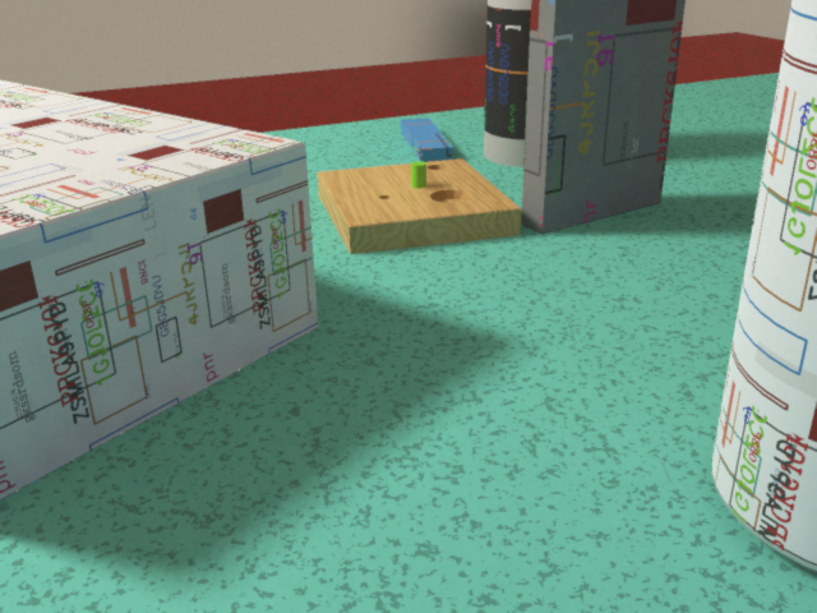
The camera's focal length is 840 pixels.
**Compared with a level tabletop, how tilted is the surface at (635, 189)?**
90 deg

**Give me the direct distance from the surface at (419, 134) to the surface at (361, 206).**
14.0 cm

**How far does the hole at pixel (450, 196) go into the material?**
0.4 cm

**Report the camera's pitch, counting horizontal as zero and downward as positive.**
26 deg

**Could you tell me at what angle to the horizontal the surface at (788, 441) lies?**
90 deg

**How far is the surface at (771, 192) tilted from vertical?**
0 deg

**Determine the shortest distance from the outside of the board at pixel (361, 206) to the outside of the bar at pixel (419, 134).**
3.7 cm

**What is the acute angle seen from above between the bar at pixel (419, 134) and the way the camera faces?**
10 deg

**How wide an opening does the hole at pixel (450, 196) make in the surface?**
1.8 cm

